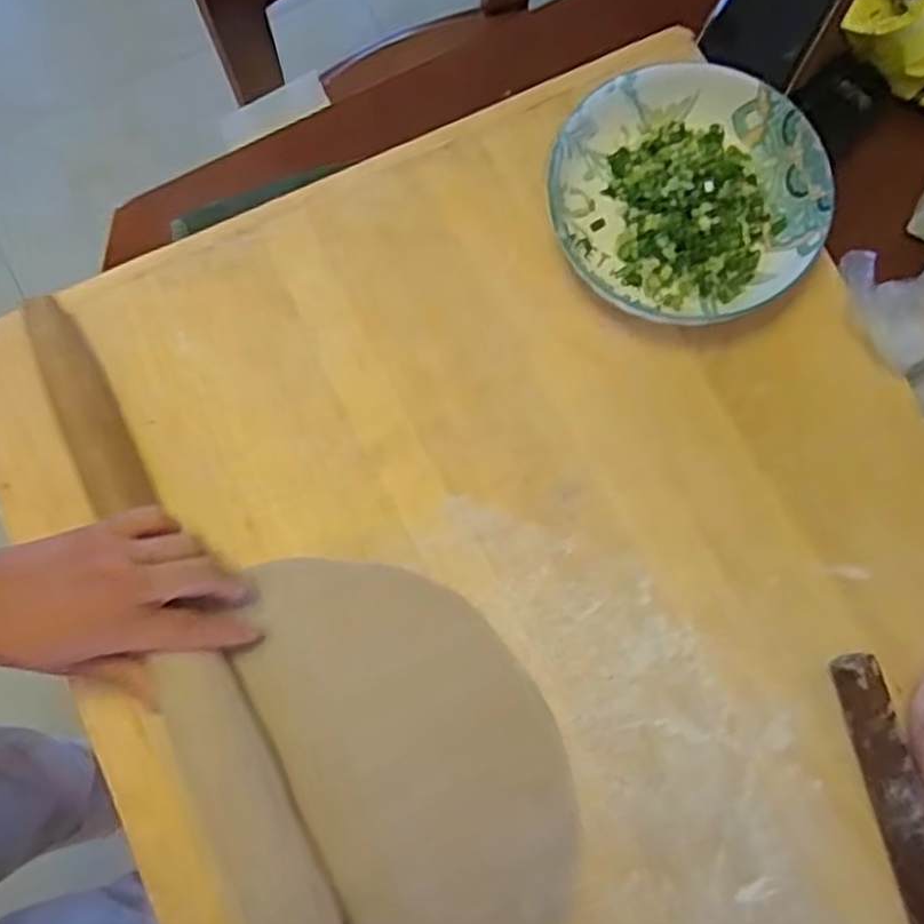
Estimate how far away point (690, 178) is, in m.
0.499
